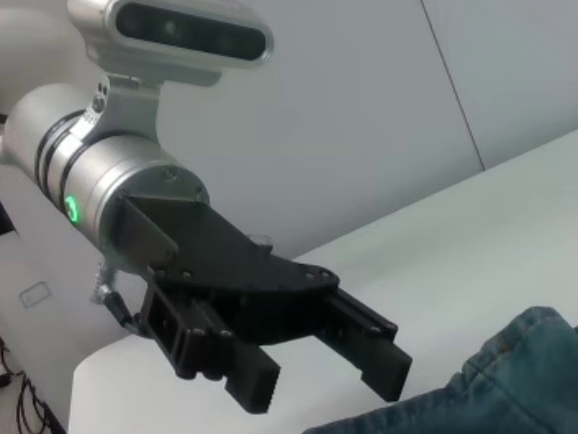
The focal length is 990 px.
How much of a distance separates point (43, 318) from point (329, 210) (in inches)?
45.98

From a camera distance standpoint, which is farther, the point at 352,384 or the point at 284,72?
the point at 284,72

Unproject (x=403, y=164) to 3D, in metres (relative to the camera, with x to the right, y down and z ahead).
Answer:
(0.102, -0.047, 0.881)

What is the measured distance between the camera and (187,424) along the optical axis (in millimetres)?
658

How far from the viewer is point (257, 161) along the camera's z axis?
2.820 ft

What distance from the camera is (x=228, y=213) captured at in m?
0.870

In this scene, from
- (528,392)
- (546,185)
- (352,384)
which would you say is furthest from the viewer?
(546,185)

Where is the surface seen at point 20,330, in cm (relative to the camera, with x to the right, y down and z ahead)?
(-50.2, 21.2, 193.3)

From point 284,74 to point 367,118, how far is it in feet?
0.275

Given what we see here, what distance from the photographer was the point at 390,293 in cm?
71.8

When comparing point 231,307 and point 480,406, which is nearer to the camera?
point 231,307

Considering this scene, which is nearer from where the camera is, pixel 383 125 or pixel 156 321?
pixel 156 321

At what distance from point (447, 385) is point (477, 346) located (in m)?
0.064

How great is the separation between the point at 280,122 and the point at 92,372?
0.257 metres

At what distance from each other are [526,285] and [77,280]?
1.316ft

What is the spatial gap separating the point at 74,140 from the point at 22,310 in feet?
4.882

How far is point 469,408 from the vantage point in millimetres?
503

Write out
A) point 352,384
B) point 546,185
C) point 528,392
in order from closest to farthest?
point 528,392
point 352,384
point 546,185

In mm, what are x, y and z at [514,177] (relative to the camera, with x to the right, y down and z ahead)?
(194, -34, 839)

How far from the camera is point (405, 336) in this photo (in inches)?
25.26

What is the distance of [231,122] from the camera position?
2.773 feet

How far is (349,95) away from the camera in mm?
853

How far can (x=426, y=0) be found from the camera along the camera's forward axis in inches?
32.96
